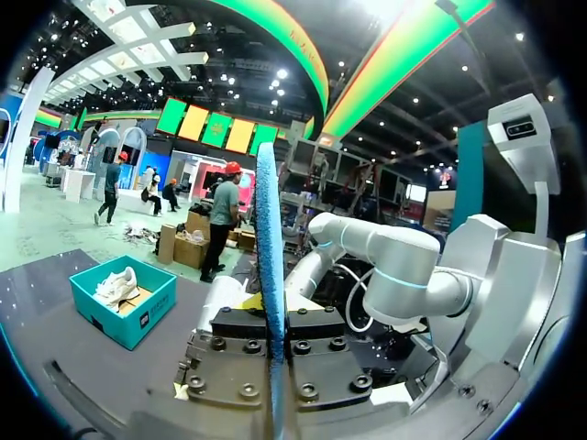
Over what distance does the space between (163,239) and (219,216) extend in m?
0.979

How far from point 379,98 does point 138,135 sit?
6.898 m

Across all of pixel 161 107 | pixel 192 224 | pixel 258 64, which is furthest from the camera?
pixel 161 107

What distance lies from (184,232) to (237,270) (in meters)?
1.060

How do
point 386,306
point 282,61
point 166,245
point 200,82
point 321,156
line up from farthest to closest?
point 200,82, point 282,61, point 166,245, point 321,156, point 386,306

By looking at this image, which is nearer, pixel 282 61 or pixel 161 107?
pixel 282 61

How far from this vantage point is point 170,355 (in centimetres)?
41.5

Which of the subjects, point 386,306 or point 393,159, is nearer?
point 386,306

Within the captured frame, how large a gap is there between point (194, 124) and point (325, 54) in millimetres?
5118

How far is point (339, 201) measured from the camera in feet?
7.586

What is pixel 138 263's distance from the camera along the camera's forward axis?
0.667 m

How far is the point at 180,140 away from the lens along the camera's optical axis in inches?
246.84

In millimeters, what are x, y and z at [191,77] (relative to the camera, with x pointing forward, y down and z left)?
(4693, -4835, 3251)

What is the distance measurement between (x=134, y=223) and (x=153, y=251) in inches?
56.73

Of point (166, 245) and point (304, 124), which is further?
point (304, 124)

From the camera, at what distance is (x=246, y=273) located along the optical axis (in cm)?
301.6

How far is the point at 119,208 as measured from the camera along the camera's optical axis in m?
3.880

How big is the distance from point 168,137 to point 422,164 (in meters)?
9.955

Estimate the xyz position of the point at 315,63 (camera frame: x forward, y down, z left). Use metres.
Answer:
(3.411, -3.622, -0.657)

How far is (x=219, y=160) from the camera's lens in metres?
6.440

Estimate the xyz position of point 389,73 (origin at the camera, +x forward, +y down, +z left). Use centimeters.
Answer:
(274.0, -301.1, -211.9)

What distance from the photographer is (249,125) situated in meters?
6.508

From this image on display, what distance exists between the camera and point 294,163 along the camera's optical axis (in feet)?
7.501
